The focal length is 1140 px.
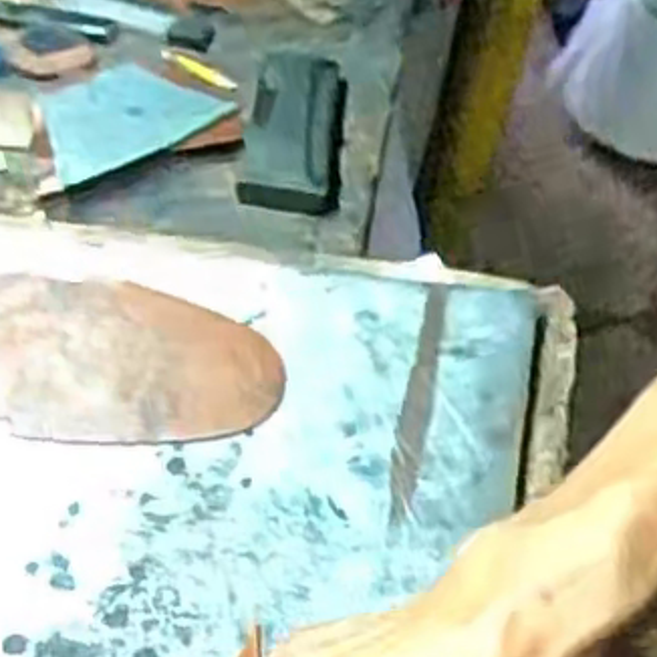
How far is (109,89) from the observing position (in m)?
0.698

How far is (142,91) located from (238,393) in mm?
259

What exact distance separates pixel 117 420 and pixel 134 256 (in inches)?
4.28

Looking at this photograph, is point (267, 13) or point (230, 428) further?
point (267, 13)

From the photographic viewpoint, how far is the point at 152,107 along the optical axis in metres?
0.695

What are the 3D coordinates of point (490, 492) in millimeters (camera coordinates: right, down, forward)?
(69, 70, 489)

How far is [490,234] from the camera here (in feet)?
7.607

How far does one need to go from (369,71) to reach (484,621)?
1.807ft

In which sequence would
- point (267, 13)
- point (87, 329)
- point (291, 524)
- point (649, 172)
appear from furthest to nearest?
point (649, 172)
point (267, 13)
point (87, 329)
point (291, 524)

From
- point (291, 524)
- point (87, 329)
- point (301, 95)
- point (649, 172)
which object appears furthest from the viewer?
point (649, 172)

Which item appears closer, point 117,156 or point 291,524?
point 291,524

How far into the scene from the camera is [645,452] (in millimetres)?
333

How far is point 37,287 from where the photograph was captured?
0.562 m

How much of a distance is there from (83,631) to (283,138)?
36.4cm

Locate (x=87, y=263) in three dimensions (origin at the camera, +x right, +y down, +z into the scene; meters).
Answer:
(-0.122, -0.033, 0.577)

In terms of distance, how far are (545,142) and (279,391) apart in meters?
1.831

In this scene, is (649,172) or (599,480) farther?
(649,172)

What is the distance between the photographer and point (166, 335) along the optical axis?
1.793 ft

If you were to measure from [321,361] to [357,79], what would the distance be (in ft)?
1.003

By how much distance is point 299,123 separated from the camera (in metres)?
0.722

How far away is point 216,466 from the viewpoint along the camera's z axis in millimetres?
495

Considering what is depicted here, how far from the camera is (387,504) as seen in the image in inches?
19.01

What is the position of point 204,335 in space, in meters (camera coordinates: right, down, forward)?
(-0.059, 0.004, 0.546)
